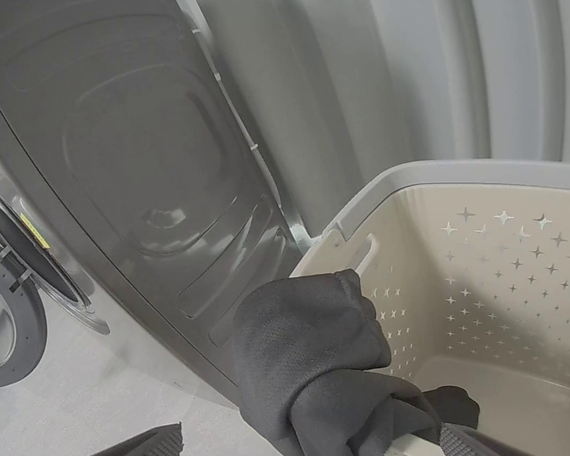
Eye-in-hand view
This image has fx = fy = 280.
Depth estimate for the spot at pixel x=503, y=145, please. Measure in inches.
20.9 inches

Camera distance of the spot at pixel x=384, y=352 (inches)?
6.0 inches

Range to the spot at pixel x=363, y=200 (inches)?
10.9 inches

